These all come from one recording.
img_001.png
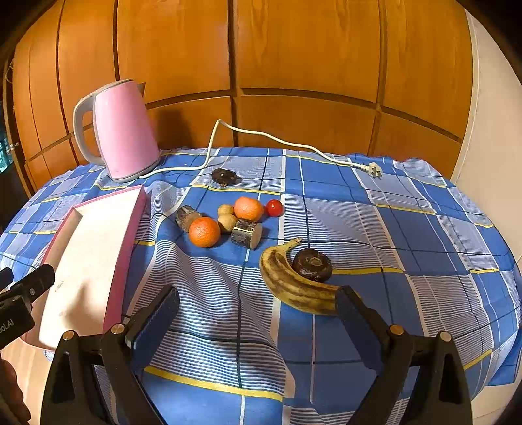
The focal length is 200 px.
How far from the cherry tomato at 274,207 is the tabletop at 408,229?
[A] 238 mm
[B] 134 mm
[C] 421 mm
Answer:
[A]
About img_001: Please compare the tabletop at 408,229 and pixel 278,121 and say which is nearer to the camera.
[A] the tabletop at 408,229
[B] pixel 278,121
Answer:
[A]
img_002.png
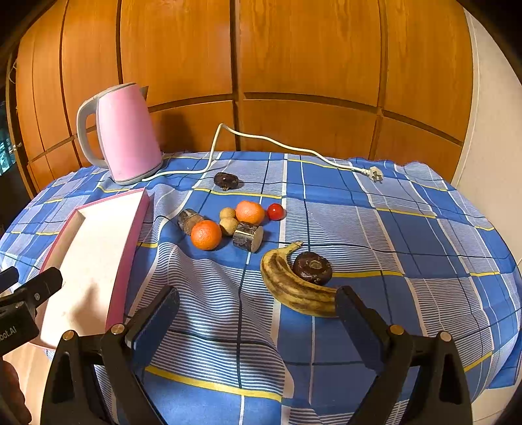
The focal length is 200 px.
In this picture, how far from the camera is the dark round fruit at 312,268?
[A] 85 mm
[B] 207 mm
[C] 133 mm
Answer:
[B]
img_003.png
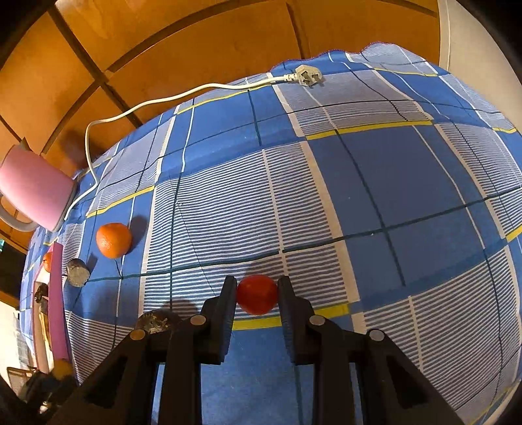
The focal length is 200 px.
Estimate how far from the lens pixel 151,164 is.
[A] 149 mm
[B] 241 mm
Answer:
[B]
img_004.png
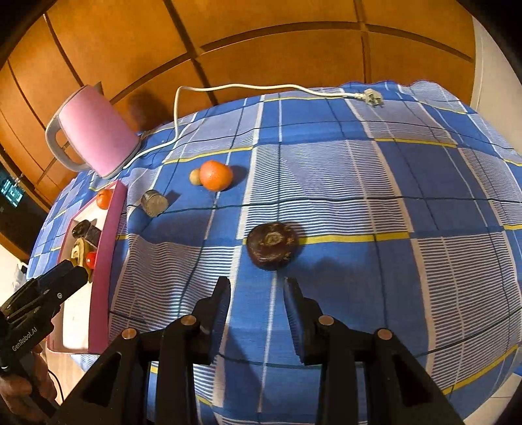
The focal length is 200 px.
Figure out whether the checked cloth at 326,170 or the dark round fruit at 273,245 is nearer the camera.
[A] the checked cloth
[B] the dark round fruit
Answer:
[B]
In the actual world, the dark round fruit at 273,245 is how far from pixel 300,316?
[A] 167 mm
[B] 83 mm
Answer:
[B]
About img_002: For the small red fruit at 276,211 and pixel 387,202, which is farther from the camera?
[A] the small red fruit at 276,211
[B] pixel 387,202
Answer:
[B]
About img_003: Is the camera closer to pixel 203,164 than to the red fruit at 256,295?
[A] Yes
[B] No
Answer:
[B]
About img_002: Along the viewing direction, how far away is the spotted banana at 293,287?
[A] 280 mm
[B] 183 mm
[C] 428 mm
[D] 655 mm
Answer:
[B]
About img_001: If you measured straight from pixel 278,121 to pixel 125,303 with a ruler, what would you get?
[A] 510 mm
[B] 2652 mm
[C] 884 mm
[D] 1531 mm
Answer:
[A]
